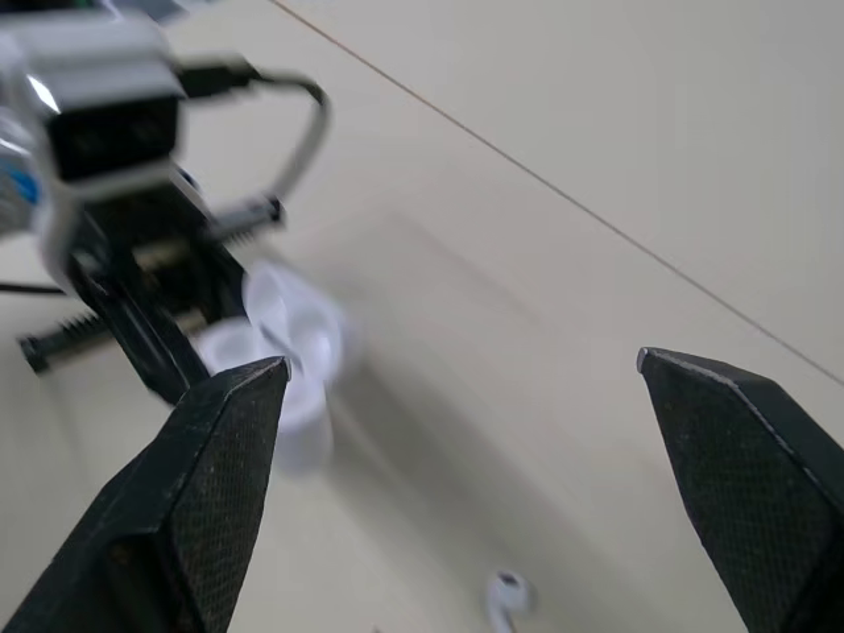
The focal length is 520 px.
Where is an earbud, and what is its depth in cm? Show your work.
Pixel: (511, 596)
Edges: (487, 602), (536, 602)
Size in the image = 536 - 487 = 49 px
Physical size ~ 1.9 cm
Distance = focal length * physical size / size in the image = 520 * 1.9 / 49 = 20.2 cm
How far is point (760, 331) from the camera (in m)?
0.25
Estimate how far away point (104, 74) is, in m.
0.14
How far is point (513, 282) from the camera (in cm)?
29.0
